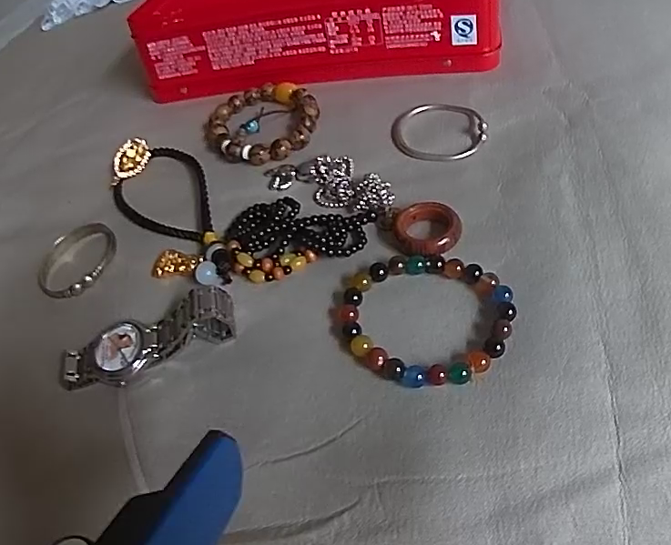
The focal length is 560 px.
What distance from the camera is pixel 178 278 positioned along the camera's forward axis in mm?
257

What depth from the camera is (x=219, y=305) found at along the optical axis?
22.6cm

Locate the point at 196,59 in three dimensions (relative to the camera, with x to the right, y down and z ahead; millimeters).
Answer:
(-100, -141, 352)

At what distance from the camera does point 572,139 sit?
0.266m

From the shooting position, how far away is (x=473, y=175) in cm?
26.2

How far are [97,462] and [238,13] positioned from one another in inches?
10.44

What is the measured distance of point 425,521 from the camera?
0.528 ft

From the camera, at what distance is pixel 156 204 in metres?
0.300

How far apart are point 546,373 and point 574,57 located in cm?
23.9

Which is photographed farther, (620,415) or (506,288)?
(506,288)

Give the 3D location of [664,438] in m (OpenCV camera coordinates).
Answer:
(0.107, 0.057, 0.157)

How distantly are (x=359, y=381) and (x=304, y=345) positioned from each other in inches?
1.11

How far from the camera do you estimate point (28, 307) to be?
27.0 centimetres

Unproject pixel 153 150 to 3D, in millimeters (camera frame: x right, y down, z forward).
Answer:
(-116, -74, 333)

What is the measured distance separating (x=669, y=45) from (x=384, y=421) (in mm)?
331

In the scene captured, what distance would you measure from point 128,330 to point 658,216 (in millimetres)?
242

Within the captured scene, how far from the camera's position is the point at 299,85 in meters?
0.355

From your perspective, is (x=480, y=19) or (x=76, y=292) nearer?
(x=76, y=292)

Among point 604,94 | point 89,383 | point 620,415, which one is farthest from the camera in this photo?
point 604,94

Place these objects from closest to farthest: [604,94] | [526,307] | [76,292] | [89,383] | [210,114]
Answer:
[526,307]
[89,383]
[76,292]
[604,94]
[210,114]

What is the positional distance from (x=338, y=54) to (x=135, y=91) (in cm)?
17.8

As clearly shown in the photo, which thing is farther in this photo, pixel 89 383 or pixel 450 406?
pixel 89 383

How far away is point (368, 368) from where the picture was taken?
0.664 ft
